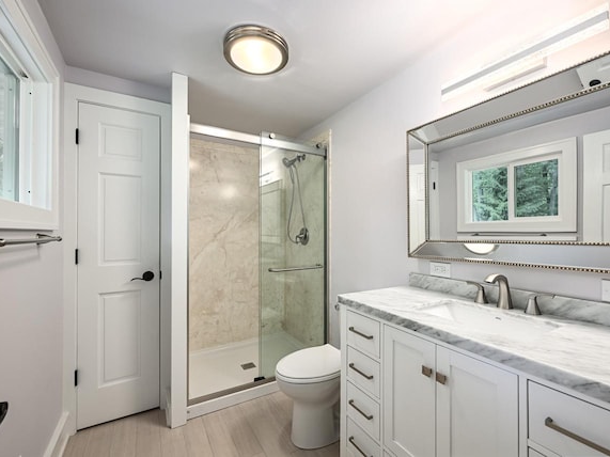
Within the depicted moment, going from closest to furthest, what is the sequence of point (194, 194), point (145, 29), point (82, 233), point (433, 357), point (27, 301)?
point (433, 357), point (27, 301), point (145, 29), point (82, 233), point (194, 194)

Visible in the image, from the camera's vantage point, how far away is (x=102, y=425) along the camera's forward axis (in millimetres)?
1852

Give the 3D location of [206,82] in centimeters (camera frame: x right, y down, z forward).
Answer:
(-69, -103, 197)

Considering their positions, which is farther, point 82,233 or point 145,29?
point 82,233

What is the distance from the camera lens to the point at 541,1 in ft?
3.92

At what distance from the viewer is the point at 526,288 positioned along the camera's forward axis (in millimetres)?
1259

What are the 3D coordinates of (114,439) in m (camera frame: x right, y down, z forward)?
(-1.18, 1.31, 1.73)

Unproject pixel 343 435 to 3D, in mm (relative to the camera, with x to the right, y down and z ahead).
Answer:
(205, 1094, 1486)

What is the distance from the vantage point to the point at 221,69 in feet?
5.94

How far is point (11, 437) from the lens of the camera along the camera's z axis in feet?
3.54

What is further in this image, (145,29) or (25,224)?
(145,29)

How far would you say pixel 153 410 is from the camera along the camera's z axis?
6.59ft

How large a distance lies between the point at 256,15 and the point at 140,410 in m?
2.58

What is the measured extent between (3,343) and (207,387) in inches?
59.6

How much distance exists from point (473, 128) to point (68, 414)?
114 inches

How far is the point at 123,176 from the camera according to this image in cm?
195

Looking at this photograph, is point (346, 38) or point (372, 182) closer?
point (346, 38)

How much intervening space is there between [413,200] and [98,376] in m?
2.36

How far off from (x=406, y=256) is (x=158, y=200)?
1782 millimetres

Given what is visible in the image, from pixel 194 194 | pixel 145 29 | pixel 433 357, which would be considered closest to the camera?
pixel 433 357

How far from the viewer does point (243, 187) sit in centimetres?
313

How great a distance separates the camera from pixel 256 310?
319 cm

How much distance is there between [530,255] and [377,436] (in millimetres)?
1046
